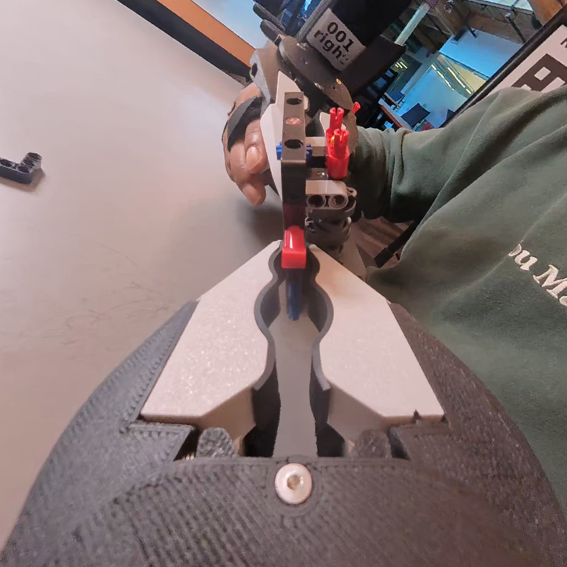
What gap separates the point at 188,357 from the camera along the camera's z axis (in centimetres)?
7.9

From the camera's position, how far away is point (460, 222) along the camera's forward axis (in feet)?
0.964

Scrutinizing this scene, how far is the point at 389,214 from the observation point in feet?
1.471

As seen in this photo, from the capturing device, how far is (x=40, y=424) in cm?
12.6

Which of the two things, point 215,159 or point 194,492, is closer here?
point 194,492

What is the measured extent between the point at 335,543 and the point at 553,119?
399 millimetres

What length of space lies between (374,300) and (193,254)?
16.9 cm

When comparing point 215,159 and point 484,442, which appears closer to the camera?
point 484,442

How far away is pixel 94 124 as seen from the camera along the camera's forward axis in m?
0.262

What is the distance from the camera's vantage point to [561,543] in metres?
0.047

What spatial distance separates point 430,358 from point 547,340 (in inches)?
7.50

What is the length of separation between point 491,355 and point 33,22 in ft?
1.694

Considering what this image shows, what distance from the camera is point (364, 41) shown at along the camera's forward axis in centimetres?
22.4

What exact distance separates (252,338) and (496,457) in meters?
0.058

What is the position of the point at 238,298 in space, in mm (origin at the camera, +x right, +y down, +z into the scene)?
(-14, 5, 98)

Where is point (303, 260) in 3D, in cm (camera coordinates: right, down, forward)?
(0.7, -0.8, 10.6)

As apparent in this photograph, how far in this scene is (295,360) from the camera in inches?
8.77

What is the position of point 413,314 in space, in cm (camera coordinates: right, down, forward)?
(12.5, 2.9, 29.0)

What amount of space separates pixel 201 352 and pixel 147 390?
0.015m

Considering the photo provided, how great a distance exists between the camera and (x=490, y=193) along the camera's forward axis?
0.285 meters
